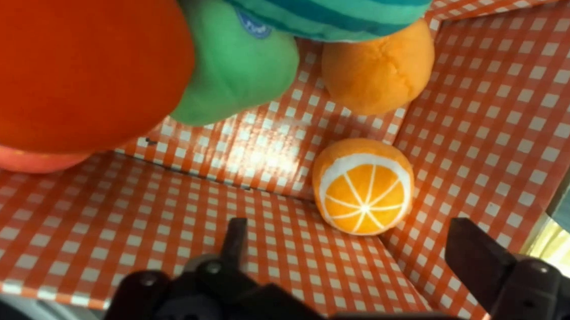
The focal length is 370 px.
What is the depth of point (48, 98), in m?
0.088
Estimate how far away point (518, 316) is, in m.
0.086
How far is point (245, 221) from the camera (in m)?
0.148
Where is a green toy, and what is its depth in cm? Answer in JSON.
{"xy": [242, 66], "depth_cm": 14.4}
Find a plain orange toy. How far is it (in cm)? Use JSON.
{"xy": [378, 71], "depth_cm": 17.7}
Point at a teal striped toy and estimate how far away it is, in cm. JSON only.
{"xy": [343, 15], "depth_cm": 13.0}
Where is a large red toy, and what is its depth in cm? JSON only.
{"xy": [66, 71], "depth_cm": 8.6}
